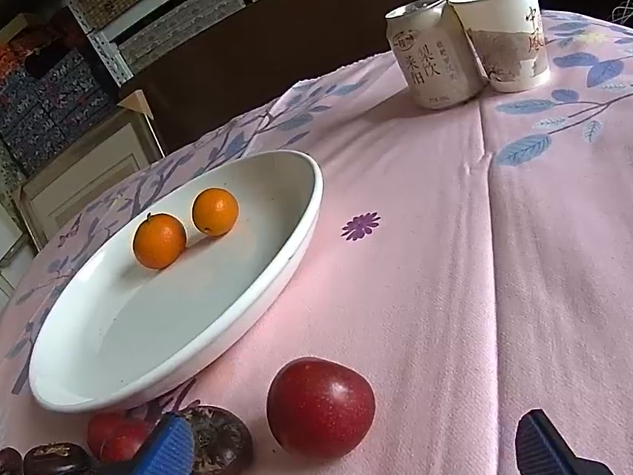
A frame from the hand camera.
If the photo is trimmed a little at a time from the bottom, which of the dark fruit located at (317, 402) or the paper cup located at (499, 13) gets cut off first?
the dark fruit
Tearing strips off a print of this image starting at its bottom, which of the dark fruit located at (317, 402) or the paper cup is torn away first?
the dark fruit
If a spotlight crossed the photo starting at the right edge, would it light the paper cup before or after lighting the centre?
before
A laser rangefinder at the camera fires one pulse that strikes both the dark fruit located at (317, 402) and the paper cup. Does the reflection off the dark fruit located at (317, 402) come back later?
no
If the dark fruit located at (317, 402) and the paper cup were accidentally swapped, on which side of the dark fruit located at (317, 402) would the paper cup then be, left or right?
left
